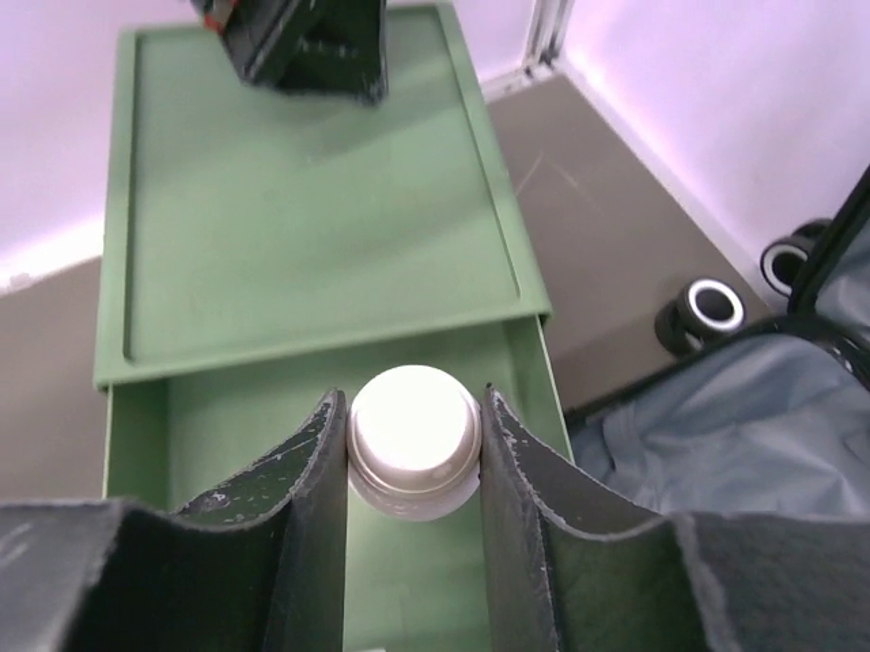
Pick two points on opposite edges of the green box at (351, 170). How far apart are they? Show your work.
Actual size ≈ 17.9 cm
Endpoints: (106, 211), (498, 146)
Apparent size = sqrt((498 - 106)^2 + (211 - 146)^2) = 397 px
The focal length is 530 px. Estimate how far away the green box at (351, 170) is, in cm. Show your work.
Depth = focal length * actual size / apparent size = 530 * 17.9 / 397 = 23.9 cm
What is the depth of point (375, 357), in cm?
28.0
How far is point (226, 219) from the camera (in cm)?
23.6
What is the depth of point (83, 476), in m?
0.396
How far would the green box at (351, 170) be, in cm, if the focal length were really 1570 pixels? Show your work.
Depth = focal length * actual size / apparent size = 1570 * 17.9 / 397 = 70.8 cm
